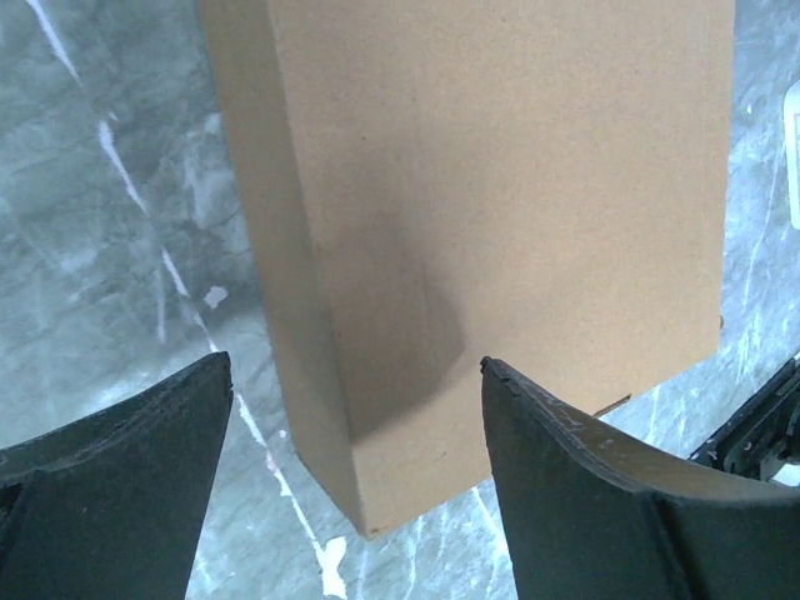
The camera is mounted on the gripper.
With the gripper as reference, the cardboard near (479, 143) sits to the right.
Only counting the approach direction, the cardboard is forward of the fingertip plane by 5 centimeters.
